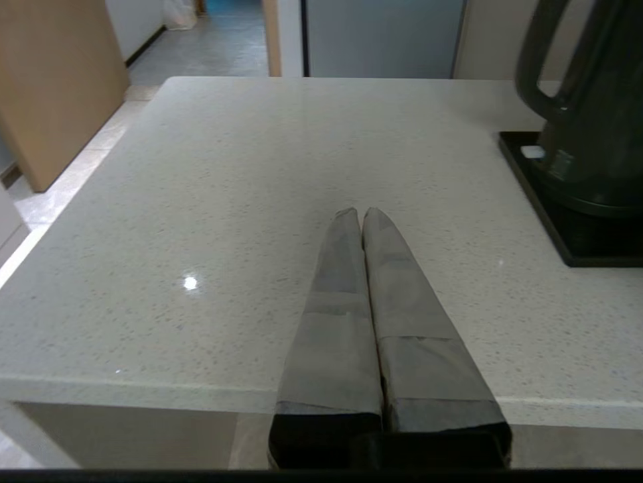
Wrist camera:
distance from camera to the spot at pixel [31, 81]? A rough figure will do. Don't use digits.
one thousand six hundred seventy-two millimetres

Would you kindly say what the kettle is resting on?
The kettle is resting on a flat black tray or base on the countertop.

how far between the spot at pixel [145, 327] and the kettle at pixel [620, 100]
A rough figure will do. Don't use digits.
four hundred eighty-three millimetres

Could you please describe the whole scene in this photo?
A pale, speckled countertop fills most of the view, with a dark jug-like appliance with a handle at the right edge. The two grey, tapered fingers of a gripper reach in from the bottom. Behind the counter are a brown door-like panel on the left, a grey floor and a grey panel.

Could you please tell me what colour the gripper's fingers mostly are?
Mostly grey.

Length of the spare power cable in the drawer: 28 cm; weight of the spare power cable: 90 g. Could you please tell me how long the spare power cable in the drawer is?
The spare power cable in the drawer is 28 cm long.

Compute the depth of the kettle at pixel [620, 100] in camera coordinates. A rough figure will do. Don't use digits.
four hundred seven millimetres

